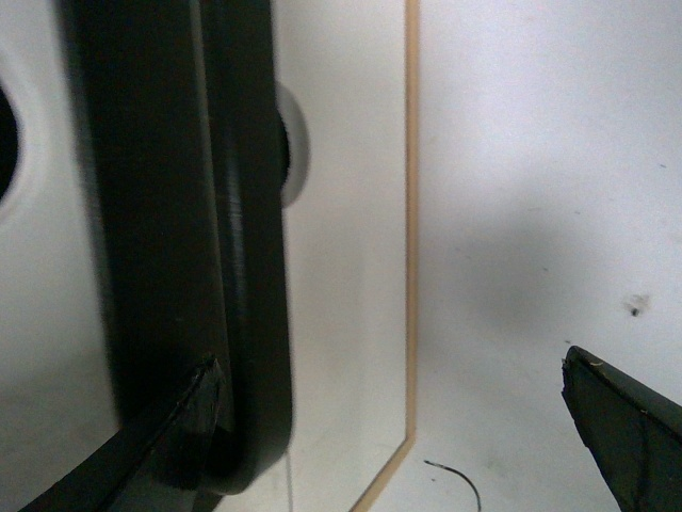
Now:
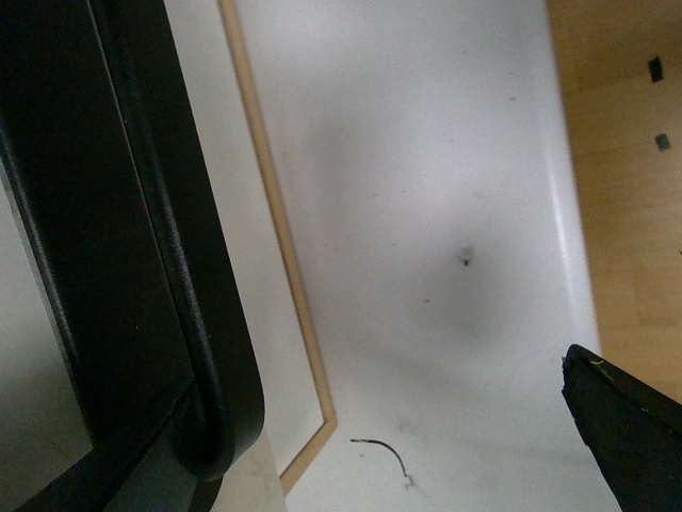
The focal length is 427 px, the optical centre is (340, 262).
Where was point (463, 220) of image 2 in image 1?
[646, 262]
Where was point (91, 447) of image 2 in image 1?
on the gripper
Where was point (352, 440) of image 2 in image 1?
[426, 461]
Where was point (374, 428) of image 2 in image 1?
[456, 457]
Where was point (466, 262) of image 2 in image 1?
[634, 312]
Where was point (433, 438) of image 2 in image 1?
[525, 488]
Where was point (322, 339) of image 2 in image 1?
[422, 350]
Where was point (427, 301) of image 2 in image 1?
[567, 342]
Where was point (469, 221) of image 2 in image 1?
[655, 266]
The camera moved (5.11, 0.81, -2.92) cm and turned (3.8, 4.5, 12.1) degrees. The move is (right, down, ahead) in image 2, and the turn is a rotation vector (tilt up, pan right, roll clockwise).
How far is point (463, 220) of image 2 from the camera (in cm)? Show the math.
Same point in image 1: (646, 262)
Lens distortion: small
With the camera's turn undone = (646, 262) rotated by (-3.8, -4.5, -12.1) degrees = (594, 232)
Parallax in x = 594 - 463 = 131 px
Pixels from centre = 594 - 340 = 254 px
Depth = (focal length * move right - pixels from centre * move ahead) / parallax = (427 * 5.11 - 254 * (-2.92)) / 131 = (2181.97 - (-741.68)) / 131 = 2923.65 / 131 = 22.3 cm
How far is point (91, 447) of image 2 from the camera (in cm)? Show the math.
Same point in image 1: it moves with the camera, so can't triangulate
Depth ~ 9.6 cm
